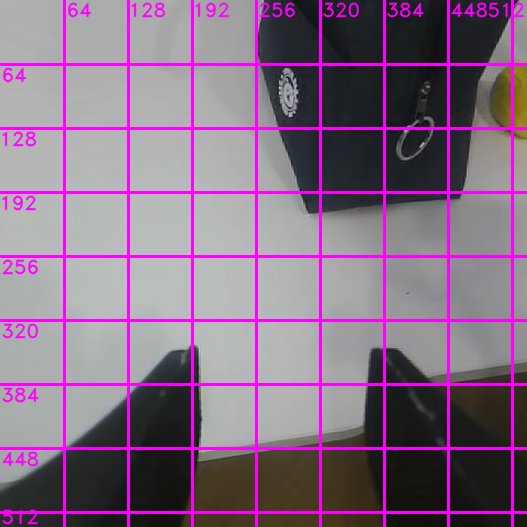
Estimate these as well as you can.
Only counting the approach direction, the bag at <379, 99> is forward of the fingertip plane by 225 mm.
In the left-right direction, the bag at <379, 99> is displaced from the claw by 58 mm to the right.
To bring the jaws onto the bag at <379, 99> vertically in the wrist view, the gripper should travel 39 mm up.
